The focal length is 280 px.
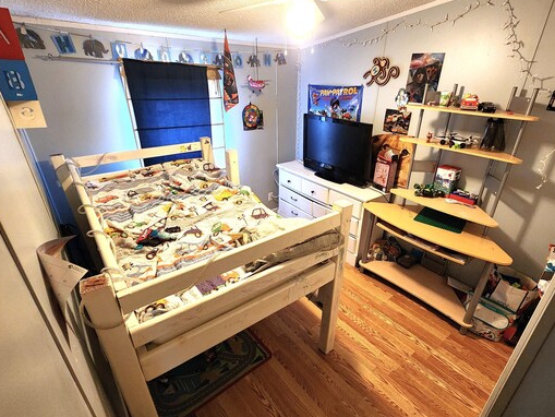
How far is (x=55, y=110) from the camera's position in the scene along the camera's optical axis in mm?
2599

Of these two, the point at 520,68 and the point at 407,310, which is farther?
the point at 407,310

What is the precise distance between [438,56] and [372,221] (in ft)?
4.79

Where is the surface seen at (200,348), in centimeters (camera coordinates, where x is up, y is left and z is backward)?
(-60, 32, -121)

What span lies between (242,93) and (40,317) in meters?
3.25

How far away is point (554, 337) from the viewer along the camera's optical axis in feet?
1.98

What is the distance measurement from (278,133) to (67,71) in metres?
2.19

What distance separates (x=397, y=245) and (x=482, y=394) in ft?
4.52

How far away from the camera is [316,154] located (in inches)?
127

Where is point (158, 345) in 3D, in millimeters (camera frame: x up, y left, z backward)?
(-536, 452, -1118)

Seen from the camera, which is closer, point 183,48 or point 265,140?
point 183,48

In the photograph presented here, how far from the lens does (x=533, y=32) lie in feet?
5.33

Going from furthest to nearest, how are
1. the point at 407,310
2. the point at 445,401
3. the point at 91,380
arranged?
the point at 407,310
the point at 445,401
the point at 91,380

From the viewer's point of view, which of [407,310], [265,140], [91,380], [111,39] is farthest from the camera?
[265,140]

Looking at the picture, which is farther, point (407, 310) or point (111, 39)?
point (111, 39)

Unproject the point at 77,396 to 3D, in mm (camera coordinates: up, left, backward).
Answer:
(-401, 417, -625)

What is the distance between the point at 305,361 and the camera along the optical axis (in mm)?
1802

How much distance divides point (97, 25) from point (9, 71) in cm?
169

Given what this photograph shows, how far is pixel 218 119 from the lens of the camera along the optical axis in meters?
3.37

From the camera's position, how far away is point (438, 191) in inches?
86.6

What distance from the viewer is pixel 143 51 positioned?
280 centimetres

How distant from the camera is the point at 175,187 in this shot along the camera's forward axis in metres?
2.48

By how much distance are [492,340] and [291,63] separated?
3.55m
